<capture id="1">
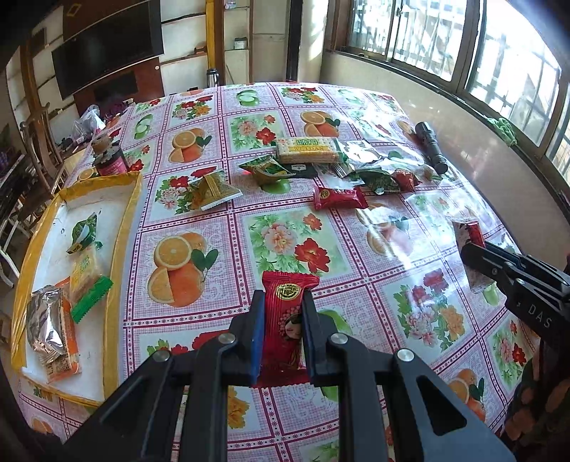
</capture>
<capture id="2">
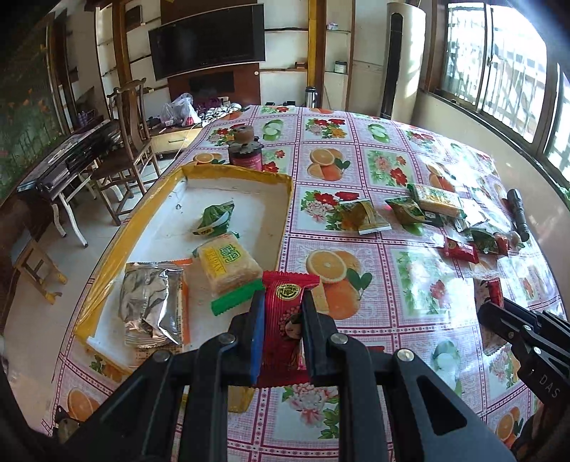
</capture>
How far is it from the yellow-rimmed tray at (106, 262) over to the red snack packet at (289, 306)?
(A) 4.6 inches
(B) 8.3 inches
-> B
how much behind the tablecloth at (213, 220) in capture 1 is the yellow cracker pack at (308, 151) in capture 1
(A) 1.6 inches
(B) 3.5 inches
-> A
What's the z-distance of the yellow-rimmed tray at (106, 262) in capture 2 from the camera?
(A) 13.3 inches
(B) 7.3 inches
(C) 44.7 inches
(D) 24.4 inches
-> B
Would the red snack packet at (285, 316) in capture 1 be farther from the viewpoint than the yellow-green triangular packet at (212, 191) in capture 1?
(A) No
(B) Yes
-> A
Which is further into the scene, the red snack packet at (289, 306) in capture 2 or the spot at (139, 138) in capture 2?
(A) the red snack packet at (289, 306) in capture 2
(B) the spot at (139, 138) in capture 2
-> B
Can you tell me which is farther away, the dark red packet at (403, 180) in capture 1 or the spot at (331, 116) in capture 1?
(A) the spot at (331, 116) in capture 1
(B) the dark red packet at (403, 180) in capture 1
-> A
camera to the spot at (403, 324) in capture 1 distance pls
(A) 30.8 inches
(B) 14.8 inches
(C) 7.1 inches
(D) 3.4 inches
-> C
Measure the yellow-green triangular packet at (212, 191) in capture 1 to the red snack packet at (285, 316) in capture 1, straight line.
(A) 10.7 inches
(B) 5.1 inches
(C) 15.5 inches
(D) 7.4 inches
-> D
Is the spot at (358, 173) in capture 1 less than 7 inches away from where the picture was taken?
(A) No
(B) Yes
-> A
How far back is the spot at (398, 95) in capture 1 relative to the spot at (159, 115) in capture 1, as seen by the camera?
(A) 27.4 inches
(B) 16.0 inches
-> A
